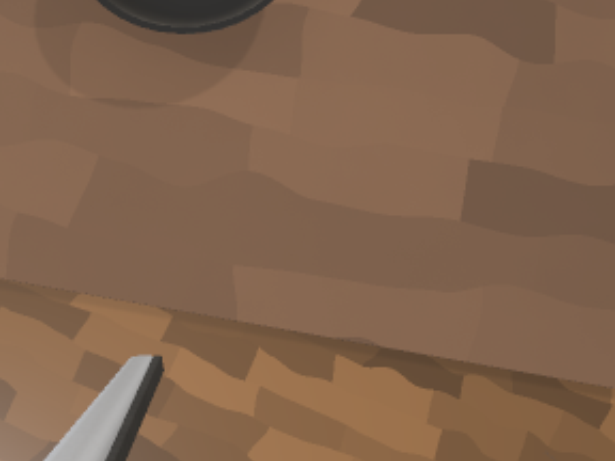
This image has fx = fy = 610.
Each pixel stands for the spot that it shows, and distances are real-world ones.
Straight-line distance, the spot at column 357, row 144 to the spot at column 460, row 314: 3 inches.
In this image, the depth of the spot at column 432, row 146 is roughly 9 inches.
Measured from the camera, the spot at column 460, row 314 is 9 inches away.
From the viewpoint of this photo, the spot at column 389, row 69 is 10 inches away.
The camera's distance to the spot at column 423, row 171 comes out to 9 inches.
